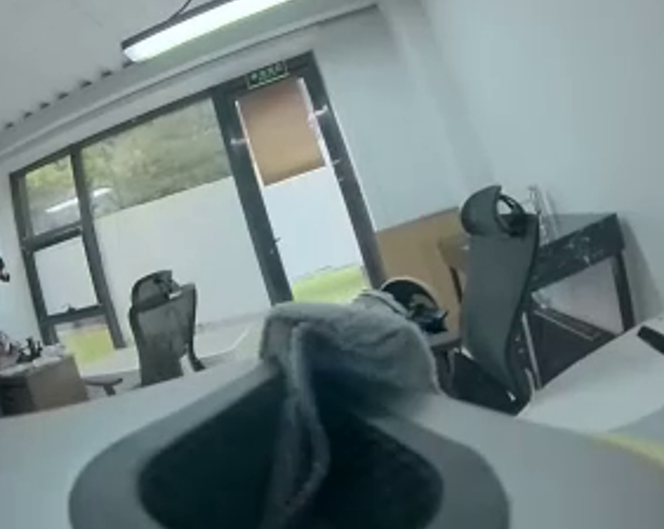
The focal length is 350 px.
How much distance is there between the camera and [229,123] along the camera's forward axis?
2.666 metres

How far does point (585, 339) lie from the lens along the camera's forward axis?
4.414 ft

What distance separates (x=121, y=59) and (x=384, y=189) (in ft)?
7.497

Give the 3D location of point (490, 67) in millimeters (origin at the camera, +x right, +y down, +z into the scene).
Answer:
(828, -954, 1533)

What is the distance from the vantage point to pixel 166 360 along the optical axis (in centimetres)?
172.8

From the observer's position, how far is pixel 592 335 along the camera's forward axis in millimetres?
1343

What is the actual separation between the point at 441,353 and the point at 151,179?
109.21 inches

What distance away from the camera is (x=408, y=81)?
2.281 metres

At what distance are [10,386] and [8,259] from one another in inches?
69.15

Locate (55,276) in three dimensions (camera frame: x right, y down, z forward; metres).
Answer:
(-2.719, 0.237, 2.966)

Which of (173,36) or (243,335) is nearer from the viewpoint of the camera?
(173,36)

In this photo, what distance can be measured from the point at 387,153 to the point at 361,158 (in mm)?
186

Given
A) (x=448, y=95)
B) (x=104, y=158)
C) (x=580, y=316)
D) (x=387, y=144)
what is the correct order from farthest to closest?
(x=104, y=158) → (x=387, y=144) → (x=448, y=95) → (x=580, y=316)

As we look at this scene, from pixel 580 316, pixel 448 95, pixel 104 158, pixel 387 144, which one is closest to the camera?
pixel 580 316

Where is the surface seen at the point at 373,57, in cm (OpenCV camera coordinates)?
(33.1, -149.3, 229.1)

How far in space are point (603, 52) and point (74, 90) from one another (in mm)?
3493

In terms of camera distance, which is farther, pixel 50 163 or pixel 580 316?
pixel 50 163

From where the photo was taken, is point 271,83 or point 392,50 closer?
point 392,50

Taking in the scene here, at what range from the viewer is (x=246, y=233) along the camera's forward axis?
9.208ft

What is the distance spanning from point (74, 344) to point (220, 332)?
66.28 inches

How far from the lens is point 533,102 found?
134.8 centimetres

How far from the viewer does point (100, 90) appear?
2296mm

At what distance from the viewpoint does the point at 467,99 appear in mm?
1919
